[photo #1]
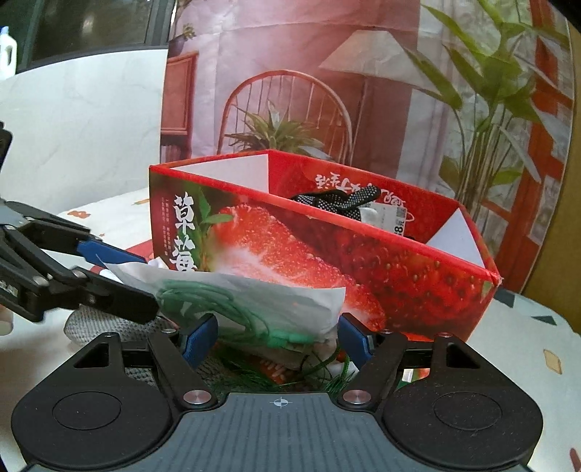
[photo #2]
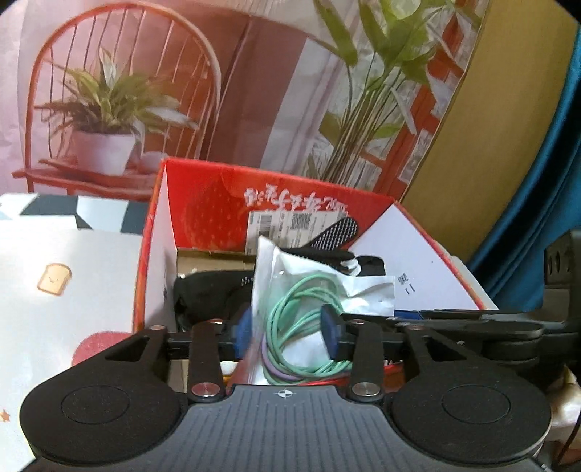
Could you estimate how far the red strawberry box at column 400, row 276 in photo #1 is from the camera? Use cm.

16.1 centimeters

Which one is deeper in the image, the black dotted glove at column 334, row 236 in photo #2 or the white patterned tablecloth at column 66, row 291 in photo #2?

The black dotted glove

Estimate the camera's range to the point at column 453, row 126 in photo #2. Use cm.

54.2 centimeters

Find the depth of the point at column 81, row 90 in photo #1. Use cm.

83.0 centimeters

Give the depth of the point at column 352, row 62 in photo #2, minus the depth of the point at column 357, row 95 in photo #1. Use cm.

-13.2 centimeters

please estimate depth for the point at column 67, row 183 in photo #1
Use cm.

99.1 centimeters

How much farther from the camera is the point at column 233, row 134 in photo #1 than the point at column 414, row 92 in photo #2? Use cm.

30.0 centimeters

